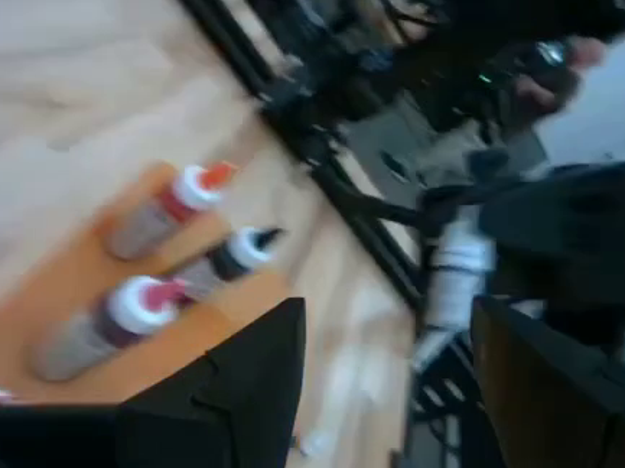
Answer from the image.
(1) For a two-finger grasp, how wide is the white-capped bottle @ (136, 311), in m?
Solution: 0.025
